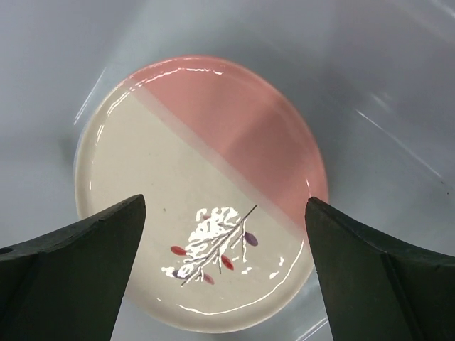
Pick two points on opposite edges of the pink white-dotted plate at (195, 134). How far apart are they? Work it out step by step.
Physical size ≈ 20.6 cm
Opposite edges: (135, 73), (276, 312)
Apparent size = sqrt((276 - 135)^2 + (312 - 73)^2) = 277 px
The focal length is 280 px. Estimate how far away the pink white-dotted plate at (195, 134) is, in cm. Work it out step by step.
Distance = focal length * physical size / apparent size = 280 * 20.6 / 277 = 20.8 cm
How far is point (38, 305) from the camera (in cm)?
7.0
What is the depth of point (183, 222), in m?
0.218
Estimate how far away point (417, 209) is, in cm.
19.8
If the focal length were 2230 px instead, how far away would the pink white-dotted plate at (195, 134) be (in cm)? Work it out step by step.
Distance = focal length * physical size / apparent size = 2230 * 20.6 / 277 = 165.8 cm
